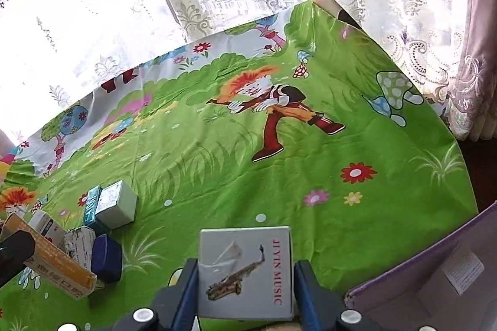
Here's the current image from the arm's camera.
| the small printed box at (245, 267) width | 0.039 m. |
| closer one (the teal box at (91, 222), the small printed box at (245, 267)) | The small printed box. |
